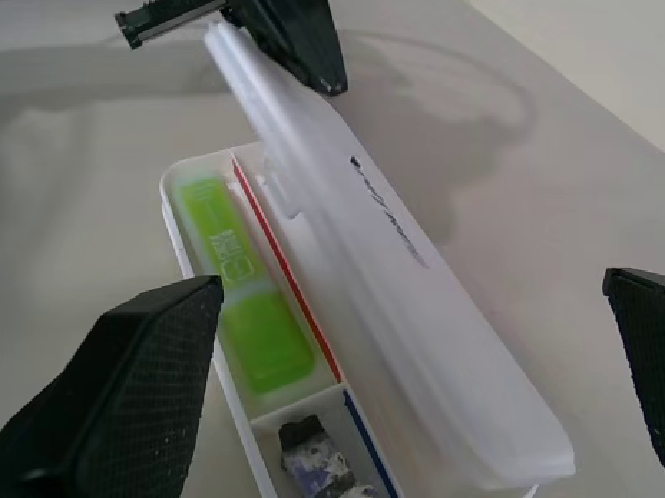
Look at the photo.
Which is farther from the spot the photo was taken from, the spot at pixel (x=449, y=116) or the spot at pixel (x=260, y=478)?
[1] the spot at pixel (x=260, y=478) [2] the spot at pixel (x=449, y=116)
-> 2
Which lies at a shorter distance from the camera: the spot at pixel (x=318, y=480) or the spot at pixel (x=194, y=334)?
[1] the spot at pixel (x=194, y=334) [2] the spot at pixel (x=318, y=480)
-> 1
How far does the camera sit from the spot at pixel (x=251, y=109)?
[1] 202 millimeters [2] 51 millimeters [3] 102 millimeters
-> 1
Which is at less depth: the spot at pixel (x=344, y=163) or the spot at pixel (x=472, y=2)?
[1] the spot at pixel (x=344, y=163) [2] the spot at pixel (x=472, y=2)
-> 1
Tell me the distance between the spot at pixel (x=260, y=478) and the spot at pixel (x=472, y=2).
[1] 192 millimeters [2] 100 millimeters [3] 703 millimeters [4] 368 millimeters
-> 4
